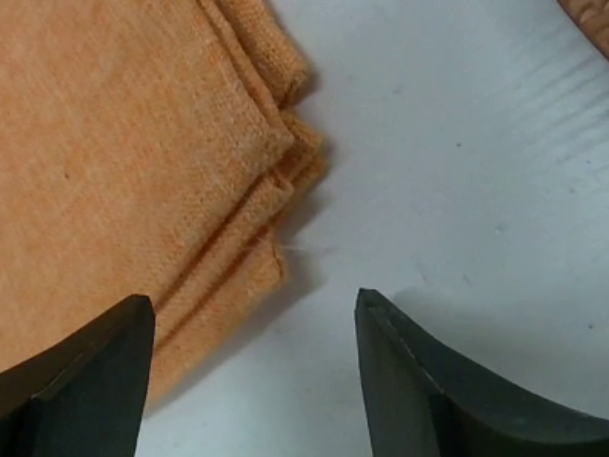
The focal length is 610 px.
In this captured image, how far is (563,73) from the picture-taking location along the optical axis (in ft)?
0.44

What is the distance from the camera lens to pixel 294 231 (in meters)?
0.18

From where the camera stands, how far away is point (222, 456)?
0.20 meters

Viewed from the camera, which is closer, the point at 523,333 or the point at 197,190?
the point at 523,333

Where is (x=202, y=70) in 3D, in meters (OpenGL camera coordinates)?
(-0.029, 0.044, -0.168)

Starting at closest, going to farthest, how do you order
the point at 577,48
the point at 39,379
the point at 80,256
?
the point at 39,379 → the point at 577,48 → the point at 80,256

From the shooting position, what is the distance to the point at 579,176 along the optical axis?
13.4cm

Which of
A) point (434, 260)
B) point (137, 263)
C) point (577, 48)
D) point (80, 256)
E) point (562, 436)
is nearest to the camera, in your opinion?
point (562, 436)

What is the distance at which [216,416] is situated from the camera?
0.20 metres

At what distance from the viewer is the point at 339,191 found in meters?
0.17

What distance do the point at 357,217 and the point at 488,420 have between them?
0.10 m

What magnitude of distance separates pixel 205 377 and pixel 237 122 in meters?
0.09

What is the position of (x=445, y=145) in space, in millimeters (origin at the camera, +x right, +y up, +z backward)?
(34, 20, -150)

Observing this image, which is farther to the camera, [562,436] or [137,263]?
[137,263]

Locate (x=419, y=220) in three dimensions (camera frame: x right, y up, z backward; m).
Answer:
(0.029, 0.002, -0.156)

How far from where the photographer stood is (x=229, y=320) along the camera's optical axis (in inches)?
6.80

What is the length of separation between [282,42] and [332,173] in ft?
0.12

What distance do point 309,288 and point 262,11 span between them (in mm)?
79

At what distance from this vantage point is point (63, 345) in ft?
0.35

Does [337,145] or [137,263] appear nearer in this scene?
[337,145]

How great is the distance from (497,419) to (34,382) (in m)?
0.07

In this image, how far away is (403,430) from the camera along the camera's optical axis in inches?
3.64

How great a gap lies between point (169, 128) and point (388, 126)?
0.220 ft
